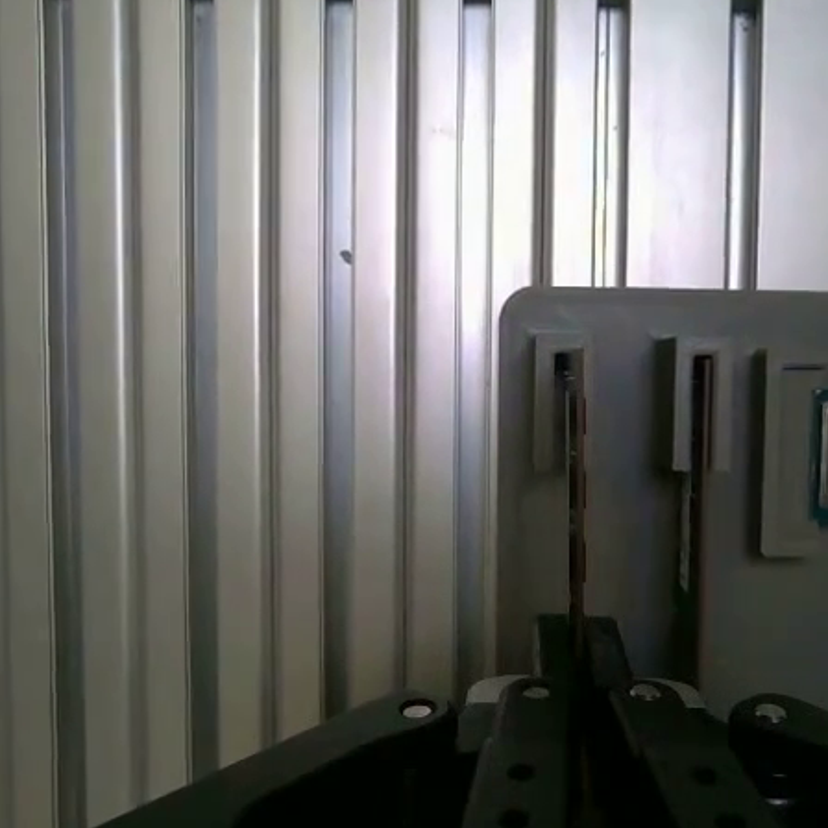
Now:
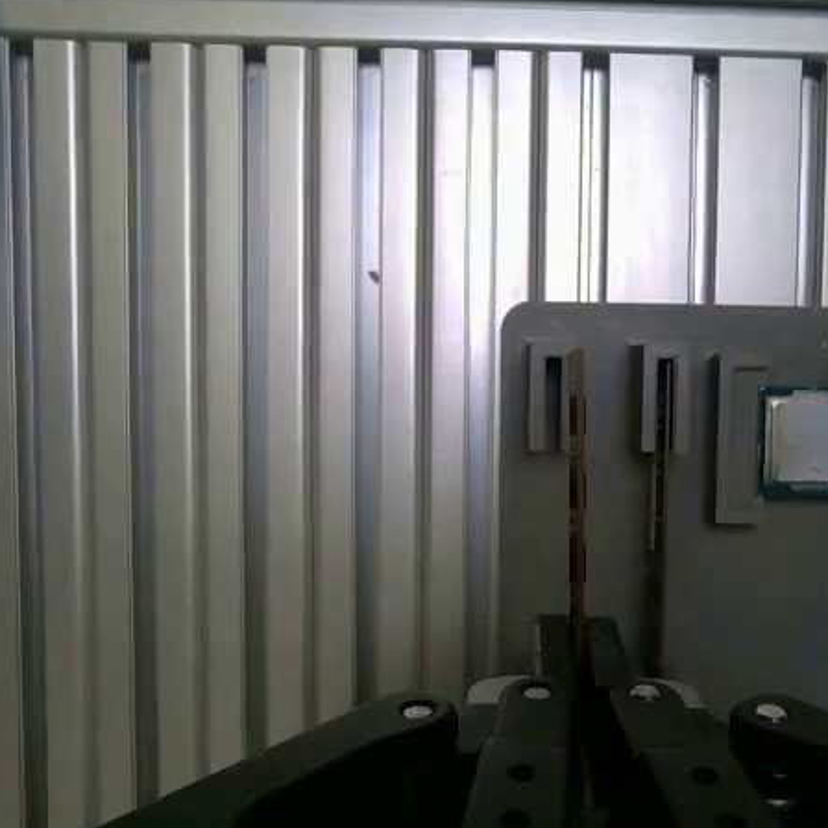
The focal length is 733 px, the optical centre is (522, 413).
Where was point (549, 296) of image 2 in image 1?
[558, 279]
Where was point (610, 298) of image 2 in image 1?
[631, 281]
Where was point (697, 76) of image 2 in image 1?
[735, 16]
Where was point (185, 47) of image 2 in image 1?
out of view
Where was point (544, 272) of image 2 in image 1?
[551, 250]
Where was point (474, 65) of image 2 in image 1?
[466, 2]
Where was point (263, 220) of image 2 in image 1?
[211, 187]
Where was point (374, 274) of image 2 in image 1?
[346, 253]
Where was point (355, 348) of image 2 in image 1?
[323, 341]
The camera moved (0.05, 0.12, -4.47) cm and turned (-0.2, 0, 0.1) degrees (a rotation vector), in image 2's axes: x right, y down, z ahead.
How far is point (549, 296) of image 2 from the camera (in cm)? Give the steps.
In image 1: (558, 279)
Lens distortion: small
Corrected for the turn = (558, 279) rotated by (0.2, 0, -0.1) degrees = (558, 276)
Parallax in y = 276 - 296 = -20 px
Pixels from centre = 276 - 413 = -137 px
Depth = (focal length · move down - pixels from centre · move ahead) / parallax = (733 · 0.12 - (-137) · (-4.47)) / (-20) = (87.96 - 612.39) / (-20) = -524.43 / (-20) = 26.2 cm
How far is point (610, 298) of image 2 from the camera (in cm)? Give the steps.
In image 1: (631, 281)
Lens distortion: small
Corrected for the turn = (631, 281) rotated by (0.2, 0, -0.1) degrees = (631, 278)
Parallax in x = 631 - 610 = 21 px
Pixels from centre = 631 - 522 = 109 px
Depth = (focal length · move right - pixels from centre · move ahead) / parallax = (733 · 0.05 - 109 · (-4.47)) / 21 = (36.65 - (-487.23)) / 21 = 523.88 / 21 = 24.9 cm
